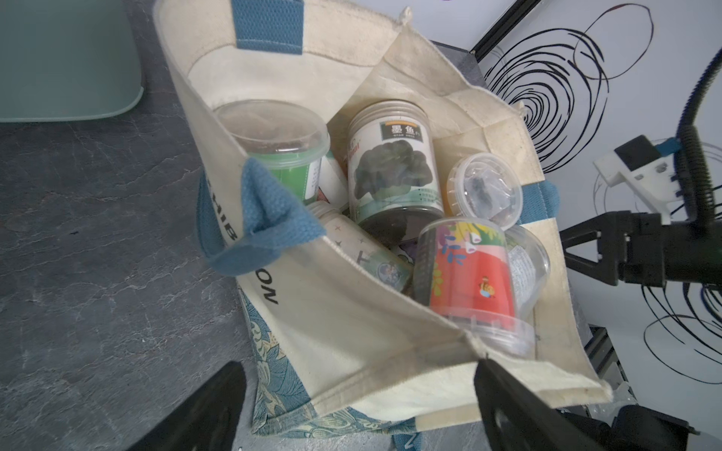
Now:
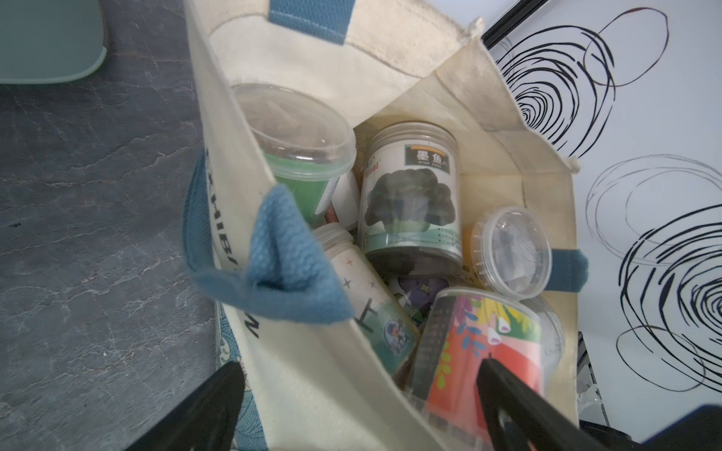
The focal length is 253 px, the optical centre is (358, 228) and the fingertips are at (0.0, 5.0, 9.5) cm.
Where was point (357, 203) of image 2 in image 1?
[345, 186]
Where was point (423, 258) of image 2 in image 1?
[409, 217]
